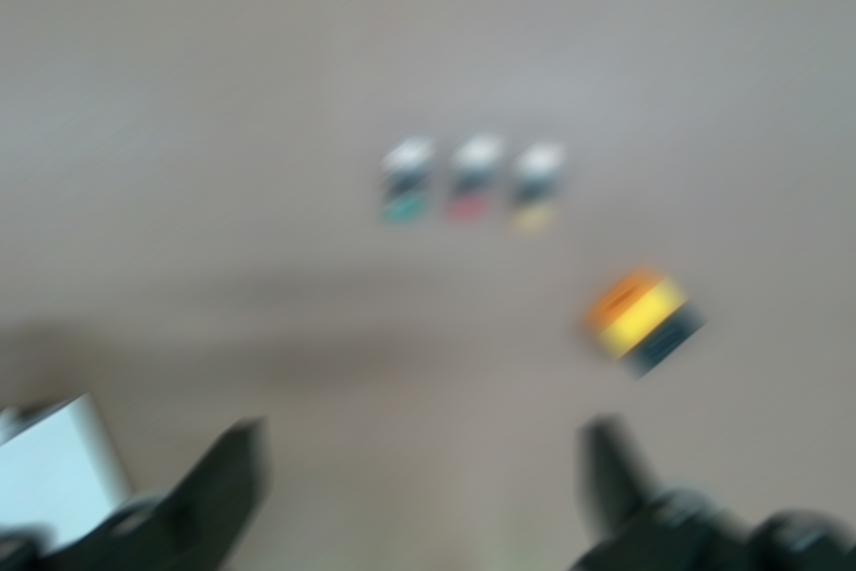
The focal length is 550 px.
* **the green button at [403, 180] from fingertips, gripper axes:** Left by 44 mm, up by 65 mm and forward by 430 mm
